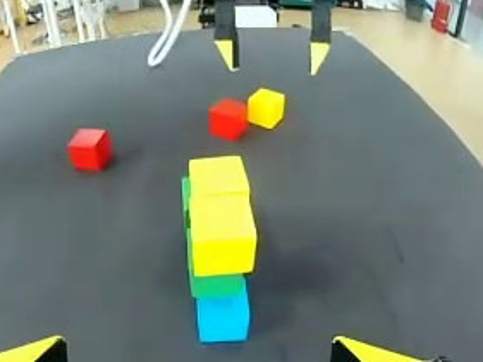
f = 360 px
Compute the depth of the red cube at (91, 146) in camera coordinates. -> 322 millimetres
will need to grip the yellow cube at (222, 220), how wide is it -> 30 millimetres
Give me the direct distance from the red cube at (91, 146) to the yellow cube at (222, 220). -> 200 millimetres
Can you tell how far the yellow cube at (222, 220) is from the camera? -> 174 millimetres
